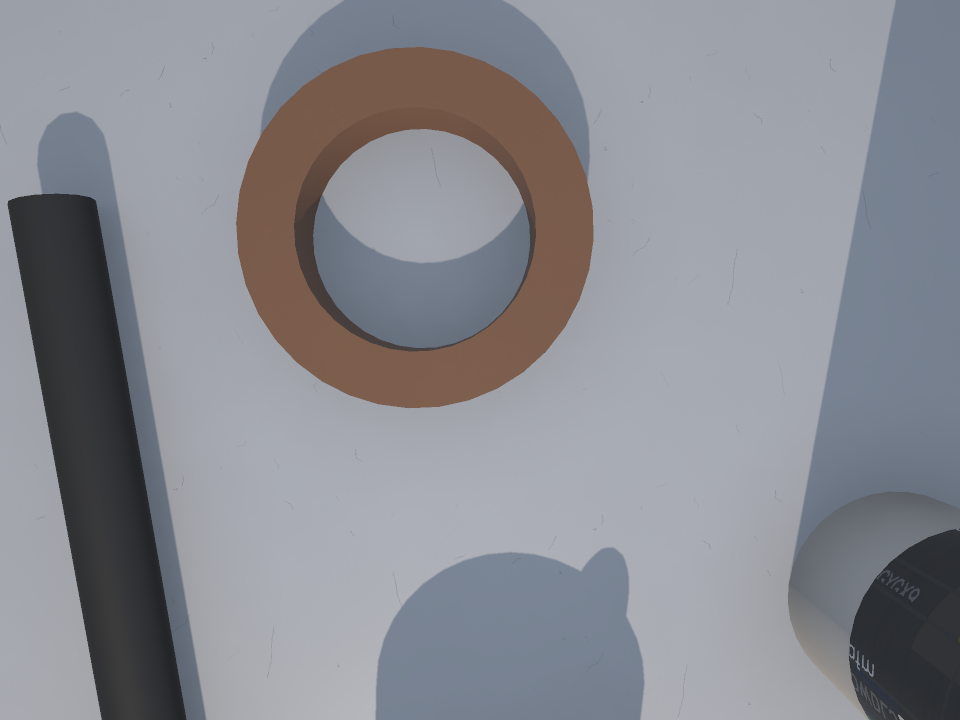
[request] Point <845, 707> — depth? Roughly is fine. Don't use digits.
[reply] ten inches
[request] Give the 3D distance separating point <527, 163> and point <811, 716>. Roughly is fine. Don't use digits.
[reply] nine inches
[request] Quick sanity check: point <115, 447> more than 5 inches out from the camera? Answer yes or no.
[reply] yes
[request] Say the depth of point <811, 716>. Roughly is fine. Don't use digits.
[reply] ten inches
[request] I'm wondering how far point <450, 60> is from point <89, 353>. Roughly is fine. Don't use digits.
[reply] six inches
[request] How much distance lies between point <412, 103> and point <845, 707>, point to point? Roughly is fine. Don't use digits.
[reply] ten inches
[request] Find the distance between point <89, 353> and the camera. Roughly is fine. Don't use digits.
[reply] eight inches
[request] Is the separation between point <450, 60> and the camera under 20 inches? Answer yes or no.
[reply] yes
